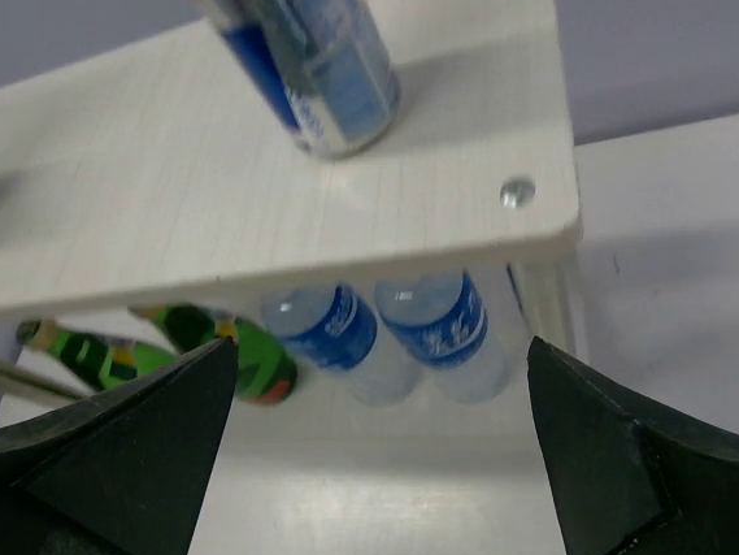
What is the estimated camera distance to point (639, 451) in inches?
3.01

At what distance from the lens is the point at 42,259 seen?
269mm

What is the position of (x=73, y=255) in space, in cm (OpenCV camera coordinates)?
(-14.7, -1.1, 26.0)

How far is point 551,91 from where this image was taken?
191 mm

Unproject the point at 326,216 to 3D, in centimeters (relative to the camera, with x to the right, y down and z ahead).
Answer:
(-1.7, -2.4, 20.5)

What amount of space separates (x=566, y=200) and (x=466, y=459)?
1.193ft

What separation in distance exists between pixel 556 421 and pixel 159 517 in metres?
0.089

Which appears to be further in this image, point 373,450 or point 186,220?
point 373,450

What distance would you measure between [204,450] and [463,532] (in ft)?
1.260

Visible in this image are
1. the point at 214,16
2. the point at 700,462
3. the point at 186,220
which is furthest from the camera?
the point at 186,220

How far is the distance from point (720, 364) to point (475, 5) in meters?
0.381

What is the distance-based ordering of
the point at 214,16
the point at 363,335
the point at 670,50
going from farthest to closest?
1. the point at 670,50
2. the point at 363,335
3. the point at 214,16

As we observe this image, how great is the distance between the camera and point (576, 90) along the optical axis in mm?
538

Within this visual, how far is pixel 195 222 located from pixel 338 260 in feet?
0.265

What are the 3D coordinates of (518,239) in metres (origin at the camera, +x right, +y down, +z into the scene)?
(0.050, -0.013, 0.169)

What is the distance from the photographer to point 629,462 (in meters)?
0.080

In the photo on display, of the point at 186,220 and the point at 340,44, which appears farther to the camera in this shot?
the point at 186,220

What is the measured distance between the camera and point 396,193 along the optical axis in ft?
0.645

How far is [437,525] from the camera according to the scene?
453 millimetres

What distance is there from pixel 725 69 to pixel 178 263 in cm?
56.1

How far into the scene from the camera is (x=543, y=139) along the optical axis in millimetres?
182

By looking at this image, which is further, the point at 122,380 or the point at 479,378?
the point at 122,380

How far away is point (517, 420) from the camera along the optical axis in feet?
1.342
